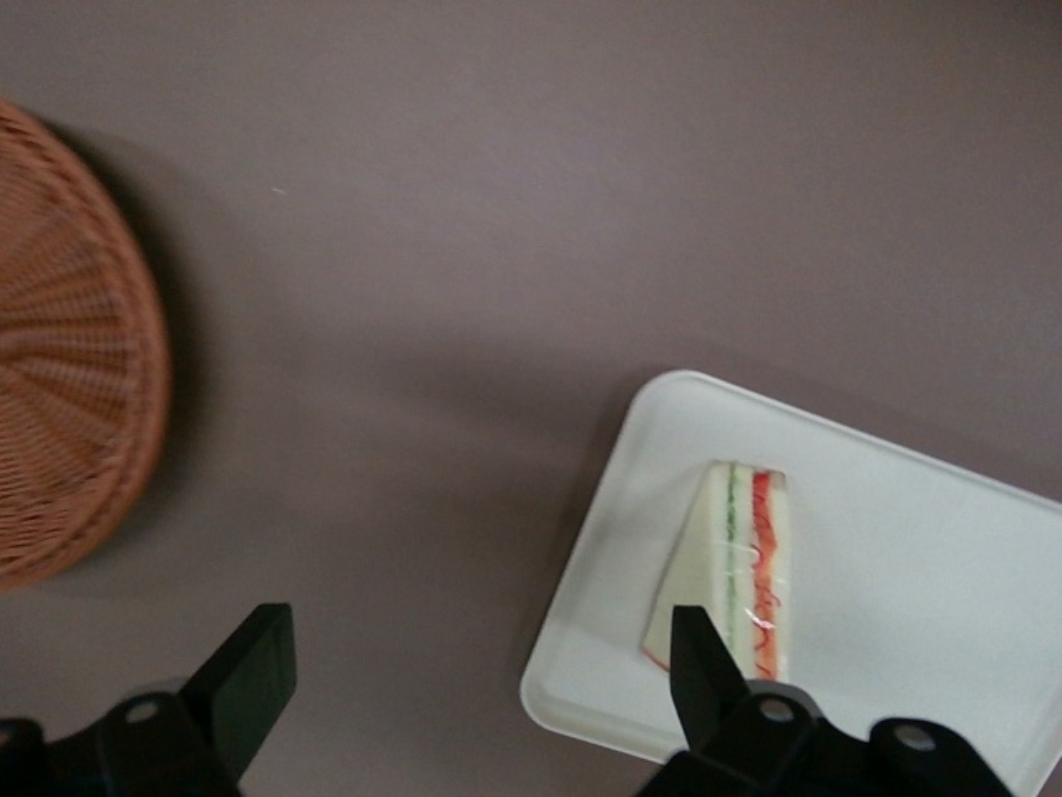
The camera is 39 centimeters above the tabletop.
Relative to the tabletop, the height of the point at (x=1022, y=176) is 0 centimeters.
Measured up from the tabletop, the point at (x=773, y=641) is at 9 centimeters.
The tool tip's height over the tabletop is 25 centimeters.
